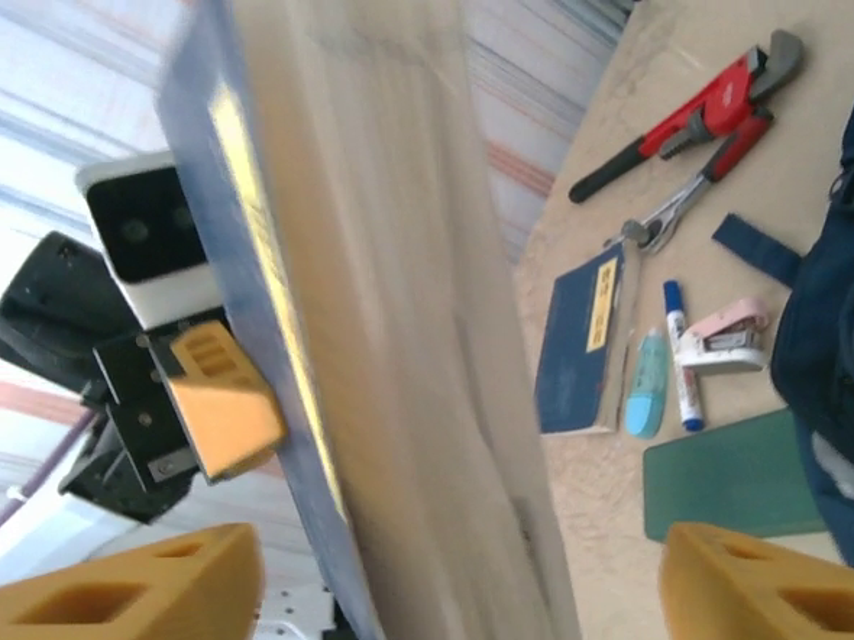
[request] If the robot picked up the green notebook at pixel (736,469) and carried it over to the pink stapler at pixel (723,336), would it move up or down in the image?
[reply] Up.
[request] With the marker at pixel (675,355) as the fixed target, is the green notebook at pixel (736,469) moved down or up in the image?
[reply] Up.
[request] To place the green notebook at pixel (736,469) at the horizontal centre of the image, should we move it left or right?
[reply] Left.
[request] is the marker at pixel (675,355) on the right of the claw?
[reply] Yep.
[request] gripper right or left of the light-blue correction tape at pixel (646,384)?
[reply] Left.
[request] In this wrist camera shot, should the pink stapler at pixel (723,336) be moved to the right or to the left to line up with the gripper?
[reply] Left.
